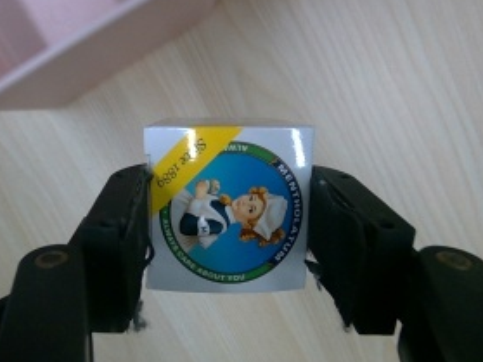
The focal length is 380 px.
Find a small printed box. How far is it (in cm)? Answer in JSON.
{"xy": [229, 186], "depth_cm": 9.7}
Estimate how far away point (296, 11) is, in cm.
25.6
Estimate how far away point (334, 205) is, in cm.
8.3
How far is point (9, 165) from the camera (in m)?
0.267
